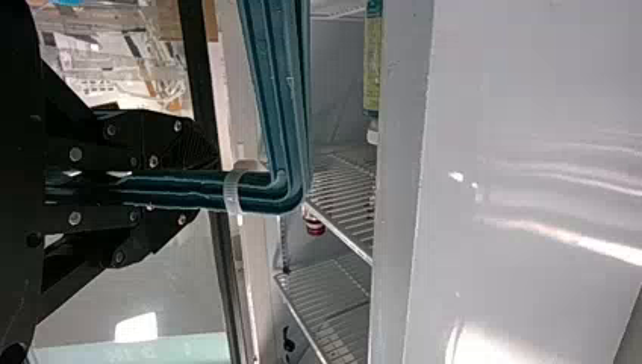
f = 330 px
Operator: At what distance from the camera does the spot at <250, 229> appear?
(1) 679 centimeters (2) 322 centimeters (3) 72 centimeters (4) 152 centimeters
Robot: (3) 72 centimeters
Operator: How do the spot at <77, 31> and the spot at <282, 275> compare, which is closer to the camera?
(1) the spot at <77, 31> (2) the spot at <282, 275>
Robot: (1) the spot at <77, 31>
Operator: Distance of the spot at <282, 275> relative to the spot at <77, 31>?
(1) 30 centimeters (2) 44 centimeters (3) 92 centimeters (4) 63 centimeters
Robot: (4) 63 centimeters
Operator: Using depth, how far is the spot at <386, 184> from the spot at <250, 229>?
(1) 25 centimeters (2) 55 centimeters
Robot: (2) 55 centimeters
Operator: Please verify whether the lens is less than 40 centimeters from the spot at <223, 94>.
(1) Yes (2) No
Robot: (2) No
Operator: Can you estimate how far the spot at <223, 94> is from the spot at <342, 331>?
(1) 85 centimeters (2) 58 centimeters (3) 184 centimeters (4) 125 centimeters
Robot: (2) 58 centimeters
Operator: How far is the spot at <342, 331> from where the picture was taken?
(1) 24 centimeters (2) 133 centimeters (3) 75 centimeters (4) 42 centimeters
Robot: (3) 75 centimeters
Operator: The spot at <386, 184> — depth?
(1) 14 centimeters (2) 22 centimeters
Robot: (2) 22 centimeters
